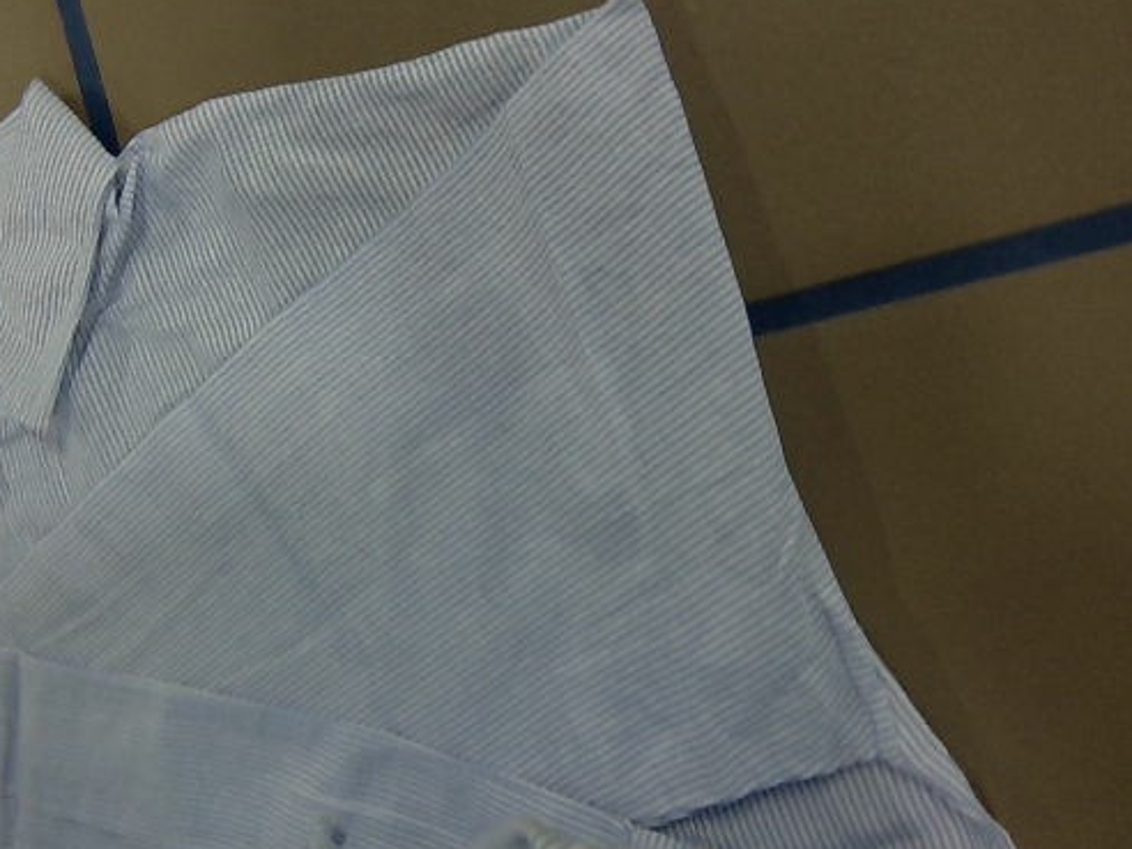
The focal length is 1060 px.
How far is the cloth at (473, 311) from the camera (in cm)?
34.0
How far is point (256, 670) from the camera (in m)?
0.368
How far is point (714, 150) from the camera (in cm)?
30.0
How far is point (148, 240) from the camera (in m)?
0.373
